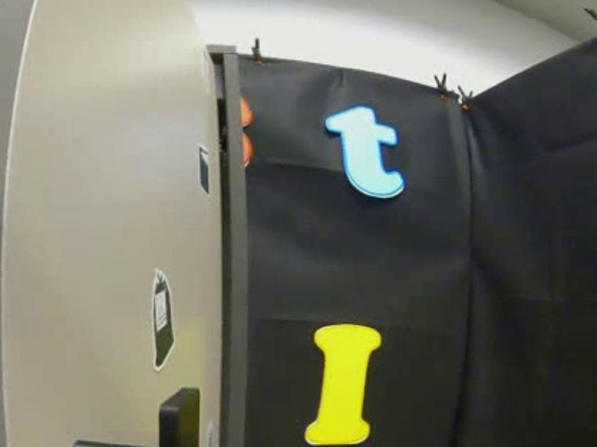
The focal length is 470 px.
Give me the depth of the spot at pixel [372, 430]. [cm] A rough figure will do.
Roughly 100 cm.

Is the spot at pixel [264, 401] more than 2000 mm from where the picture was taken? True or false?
False.

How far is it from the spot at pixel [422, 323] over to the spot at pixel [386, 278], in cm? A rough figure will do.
Roughly 15 cm.

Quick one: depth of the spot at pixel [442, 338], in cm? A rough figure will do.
Roughly 109 cm.

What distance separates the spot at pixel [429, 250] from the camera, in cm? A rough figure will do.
Roughly 115 cm.

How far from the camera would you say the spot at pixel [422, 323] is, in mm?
Roughly 1091 mm.

